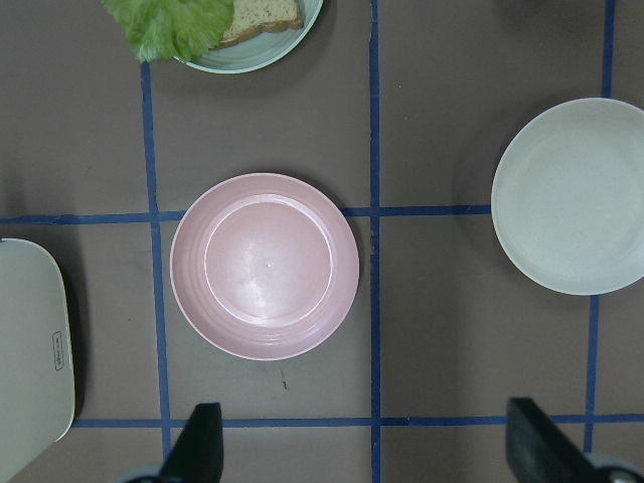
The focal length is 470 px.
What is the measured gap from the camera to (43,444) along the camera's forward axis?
477 millimetres

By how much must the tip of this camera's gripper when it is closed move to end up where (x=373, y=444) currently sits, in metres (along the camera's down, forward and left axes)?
(0.174, 0.377, -0.044)

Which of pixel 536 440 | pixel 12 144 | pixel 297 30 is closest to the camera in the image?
pixel 536 440

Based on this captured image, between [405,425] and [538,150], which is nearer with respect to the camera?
[538,150]

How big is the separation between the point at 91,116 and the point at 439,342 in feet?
1.494

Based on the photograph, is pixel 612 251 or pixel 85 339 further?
pixel 85 339

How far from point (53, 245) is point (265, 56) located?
1.024 ft

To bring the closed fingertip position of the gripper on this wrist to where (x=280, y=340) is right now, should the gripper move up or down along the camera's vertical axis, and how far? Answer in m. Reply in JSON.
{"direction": "down", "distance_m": 0.050}

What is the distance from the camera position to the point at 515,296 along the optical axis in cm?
51.5

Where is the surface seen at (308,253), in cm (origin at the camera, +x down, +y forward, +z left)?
(1.1, 51.0, 1.8)

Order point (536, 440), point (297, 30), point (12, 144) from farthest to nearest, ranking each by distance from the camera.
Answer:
point (12, 144) > point (297, 30) > point (536, 440)

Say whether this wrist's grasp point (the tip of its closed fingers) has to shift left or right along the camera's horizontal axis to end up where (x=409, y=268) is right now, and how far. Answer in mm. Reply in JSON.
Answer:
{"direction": "right", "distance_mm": 81}

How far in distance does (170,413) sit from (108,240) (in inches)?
8.25

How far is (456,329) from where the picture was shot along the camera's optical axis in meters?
0.521

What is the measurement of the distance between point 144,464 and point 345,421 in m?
0.242

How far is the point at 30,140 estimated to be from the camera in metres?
0.508

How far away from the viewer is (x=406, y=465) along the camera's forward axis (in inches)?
21.22

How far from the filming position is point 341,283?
1.662 feet

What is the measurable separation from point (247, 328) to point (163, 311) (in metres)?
0.098

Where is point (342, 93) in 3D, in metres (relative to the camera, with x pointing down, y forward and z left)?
(-0.160, 0.496, -0.019)

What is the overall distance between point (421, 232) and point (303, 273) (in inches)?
5.36

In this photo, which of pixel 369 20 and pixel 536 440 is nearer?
pixel 536 440

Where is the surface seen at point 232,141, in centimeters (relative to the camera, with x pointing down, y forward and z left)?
(-11.0, 50.5, 9.9)

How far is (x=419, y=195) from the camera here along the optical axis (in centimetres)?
50.6

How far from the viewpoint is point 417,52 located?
0.489 metres

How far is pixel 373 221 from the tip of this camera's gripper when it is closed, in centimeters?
36.2

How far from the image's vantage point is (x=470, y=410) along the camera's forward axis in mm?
530
